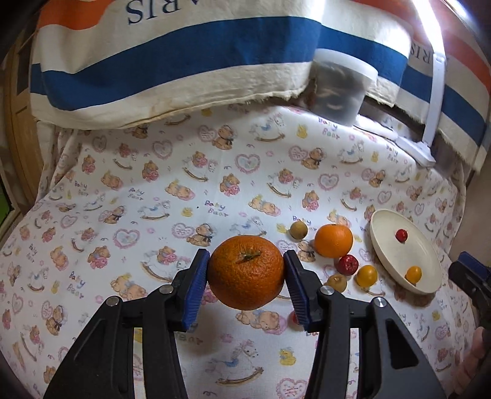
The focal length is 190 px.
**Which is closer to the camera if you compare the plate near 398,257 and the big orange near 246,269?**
The big orange is nearer.

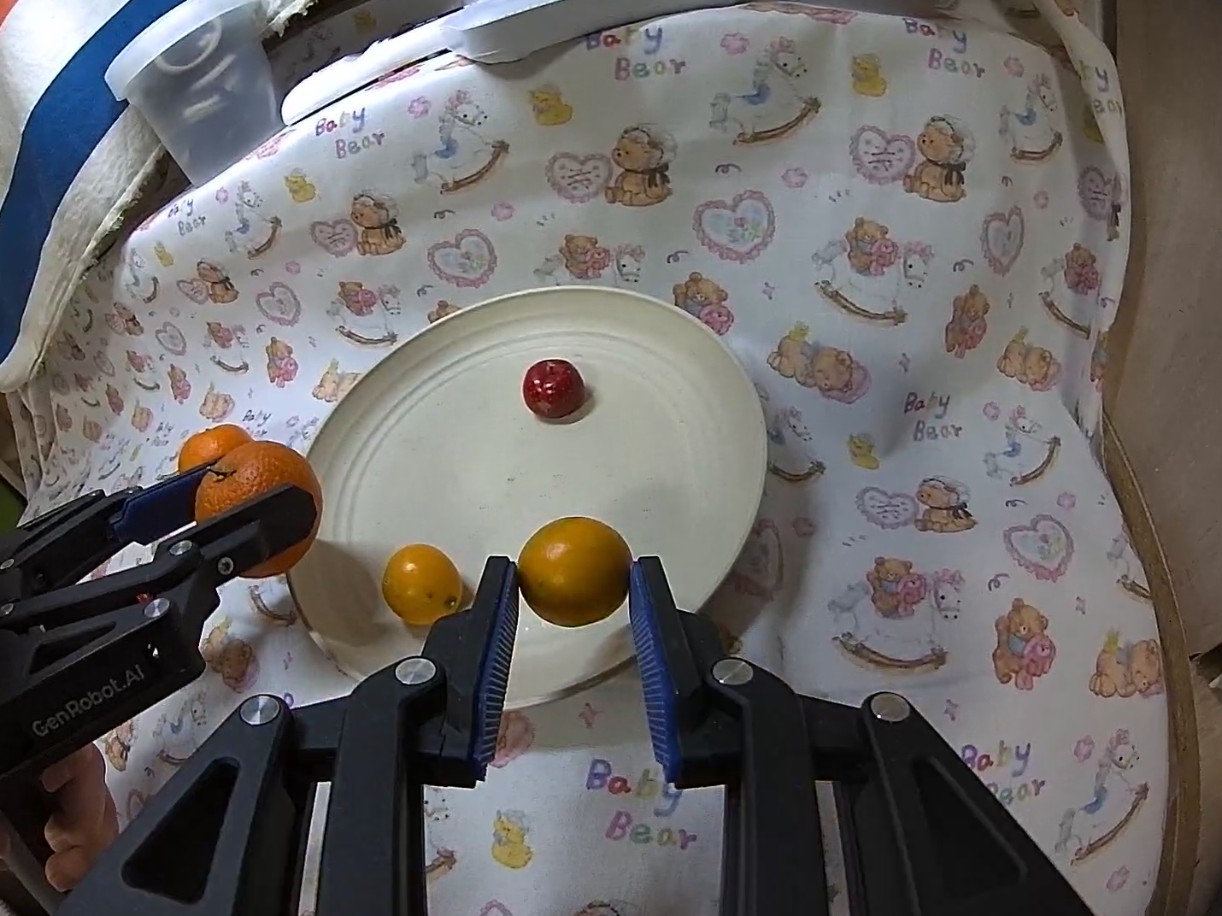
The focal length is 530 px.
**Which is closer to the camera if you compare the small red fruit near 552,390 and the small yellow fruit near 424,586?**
The small yellow fruit is nearer.

